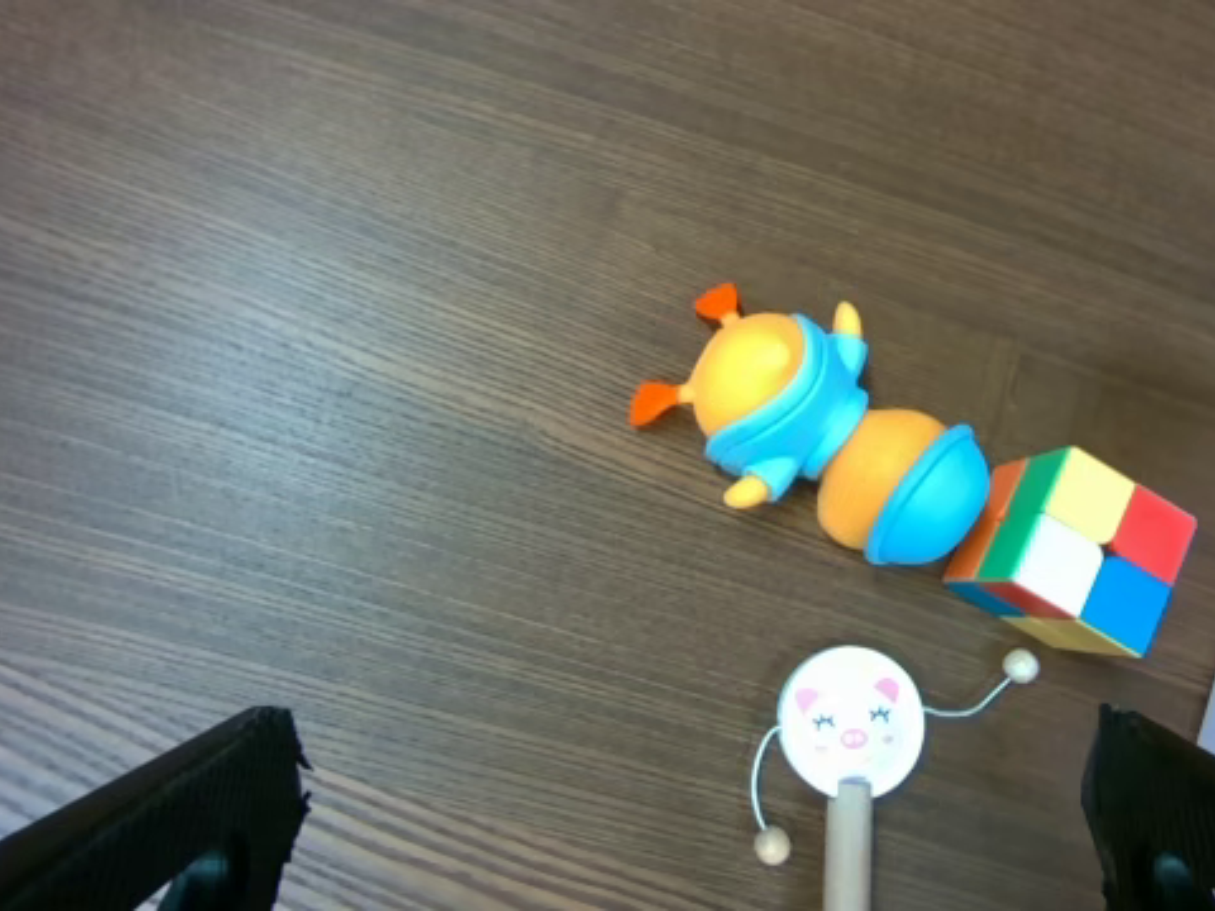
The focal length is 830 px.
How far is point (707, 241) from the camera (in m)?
0.31
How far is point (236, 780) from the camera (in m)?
0.08
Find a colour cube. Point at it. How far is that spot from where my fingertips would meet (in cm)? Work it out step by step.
Where the fingertips would meet: at (689, 748), depth ≈ 9.5 cm
Colour cube: at (1069, 555), depth ≈ 25.3 cm
Ahead = object depth - fingertip depth = 25.3 - 9.5 = 15.8 cm
Right of the fingertips ≈ 11.6 cm
Down from the fingertips ≈ -0.3 cm
Straight-line distance = sqrt(ahead^2 + right^2 + down^2) = sqrt(15.8^2 + 11.6^2 + (-0.3)^2) = 19.6 cm
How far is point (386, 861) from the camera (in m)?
0.26
